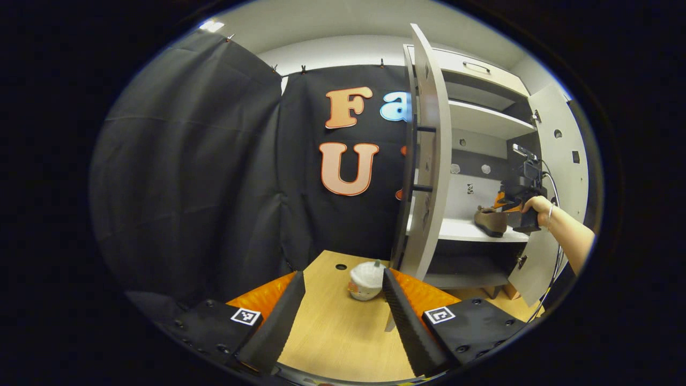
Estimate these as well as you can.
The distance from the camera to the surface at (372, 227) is 100.1 cm.
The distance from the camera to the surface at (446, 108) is 18.8 cm.
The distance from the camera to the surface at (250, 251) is 90.2 cm.
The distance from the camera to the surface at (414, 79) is 42.2 cm.
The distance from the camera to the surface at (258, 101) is 86.7 cm.
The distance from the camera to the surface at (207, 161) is 61.8 cm.
